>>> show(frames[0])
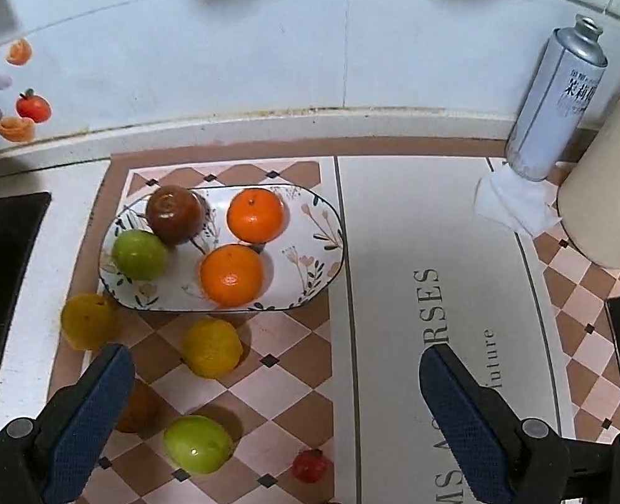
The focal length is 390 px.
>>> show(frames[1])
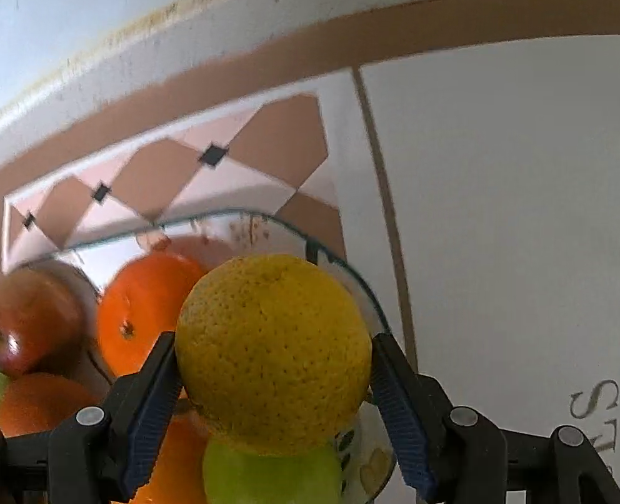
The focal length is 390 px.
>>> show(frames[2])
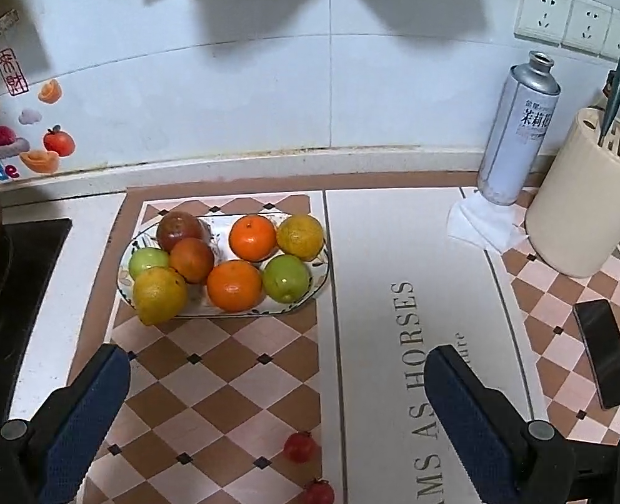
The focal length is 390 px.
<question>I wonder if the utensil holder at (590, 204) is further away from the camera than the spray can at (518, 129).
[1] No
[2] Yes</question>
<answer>1</answer>
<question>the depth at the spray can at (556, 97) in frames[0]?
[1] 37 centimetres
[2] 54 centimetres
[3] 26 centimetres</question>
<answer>1</answer>
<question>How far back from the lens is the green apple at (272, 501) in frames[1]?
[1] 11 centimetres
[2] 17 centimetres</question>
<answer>1</answer>
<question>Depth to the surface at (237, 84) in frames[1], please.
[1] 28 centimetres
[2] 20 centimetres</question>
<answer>2</answer>
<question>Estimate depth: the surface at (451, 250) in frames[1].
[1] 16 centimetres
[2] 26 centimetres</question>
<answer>1</answer>
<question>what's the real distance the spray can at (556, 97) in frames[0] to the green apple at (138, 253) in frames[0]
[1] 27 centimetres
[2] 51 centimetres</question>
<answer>2</answer>
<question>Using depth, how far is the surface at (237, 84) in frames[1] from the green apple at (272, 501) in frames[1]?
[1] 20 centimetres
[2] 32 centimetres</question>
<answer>1</answer>
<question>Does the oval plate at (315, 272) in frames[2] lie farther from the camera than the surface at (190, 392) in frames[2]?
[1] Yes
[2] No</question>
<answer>1</answer>
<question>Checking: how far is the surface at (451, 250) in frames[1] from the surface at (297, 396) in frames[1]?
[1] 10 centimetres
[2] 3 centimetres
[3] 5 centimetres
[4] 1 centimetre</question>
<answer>1</answer>
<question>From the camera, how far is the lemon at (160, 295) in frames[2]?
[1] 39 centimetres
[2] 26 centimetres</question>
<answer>1</answer>
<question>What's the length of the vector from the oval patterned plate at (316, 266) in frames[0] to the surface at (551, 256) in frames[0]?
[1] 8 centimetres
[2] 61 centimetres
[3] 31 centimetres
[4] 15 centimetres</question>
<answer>3</answer>
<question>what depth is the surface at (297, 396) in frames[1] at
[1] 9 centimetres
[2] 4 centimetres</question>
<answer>1</answer>
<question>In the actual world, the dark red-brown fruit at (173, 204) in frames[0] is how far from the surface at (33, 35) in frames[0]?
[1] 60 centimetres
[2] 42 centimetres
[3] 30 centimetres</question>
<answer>3</answer>
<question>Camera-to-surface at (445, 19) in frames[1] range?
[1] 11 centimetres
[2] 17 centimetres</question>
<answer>2</answer>
